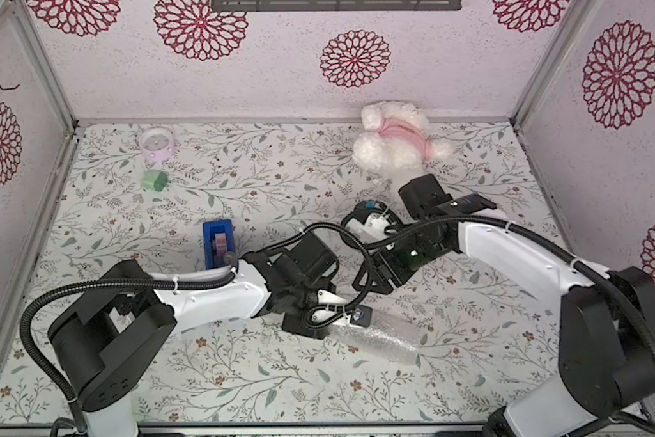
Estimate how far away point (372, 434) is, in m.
0.788
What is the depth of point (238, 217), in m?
1.055
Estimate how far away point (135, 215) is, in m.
1.055
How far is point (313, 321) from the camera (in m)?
0.774
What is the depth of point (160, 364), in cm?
85.4
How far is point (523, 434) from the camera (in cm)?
63.4
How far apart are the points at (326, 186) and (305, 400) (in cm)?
46.7
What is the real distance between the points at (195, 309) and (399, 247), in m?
0.390
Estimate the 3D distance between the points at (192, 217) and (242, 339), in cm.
29.7
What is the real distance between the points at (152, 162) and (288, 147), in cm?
33.5
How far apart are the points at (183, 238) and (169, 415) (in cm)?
34.5
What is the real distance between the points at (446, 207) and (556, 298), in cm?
19.0
